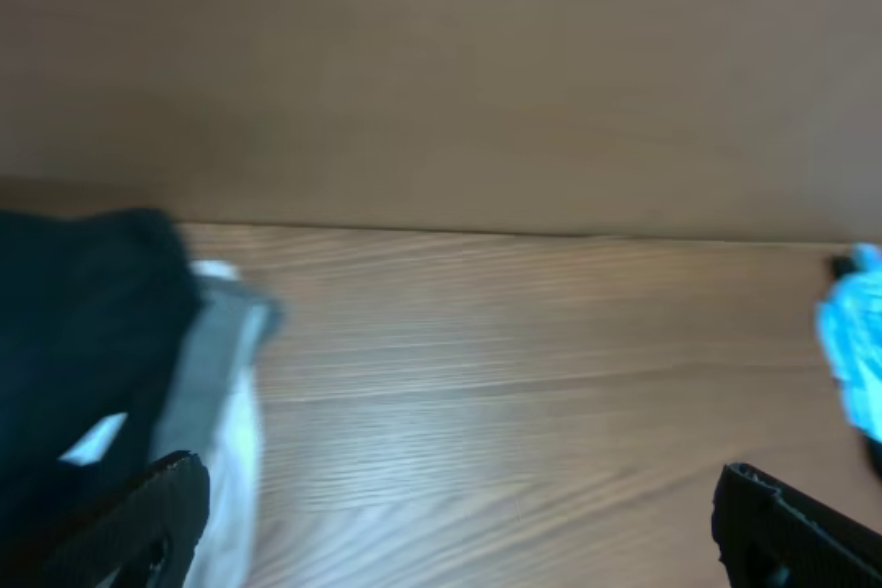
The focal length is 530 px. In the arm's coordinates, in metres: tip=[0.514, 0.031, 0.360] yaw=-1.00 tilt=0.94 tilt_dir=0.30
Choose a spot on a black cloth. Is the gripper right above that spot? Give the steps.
Black cloth: at (71, 298)
Spot straight below the gripper: (295, 526)
Gap right in the picture: about -0.142 m
Gap up in the picture: about 0.106 m
Picture right, in the arm's axes = (cos(yaw), sin(yaw)) = (cos(-1.00), sin(-1.00)) = (0.540, -0.841)
Picture up, in the arm's axes = (-sin(yaw), cos(yaw)) = (0.841, 0.540)
Move = gap right * picture right + gap up * picture up = -0.142 * (0.540, -0.841) + 0.106 * (0.841, 0.540) = (0.012, 0.177) m
New position = tip + move = (0.514, 0.031) + (0.012, 0.177) = (0.526, 0.208) m
Length of the move = sqrt(0.012^2 + 0.177^2) = 0.177 m
Lined up (within 0.02 m)? 0.177 >= 0.02, so no
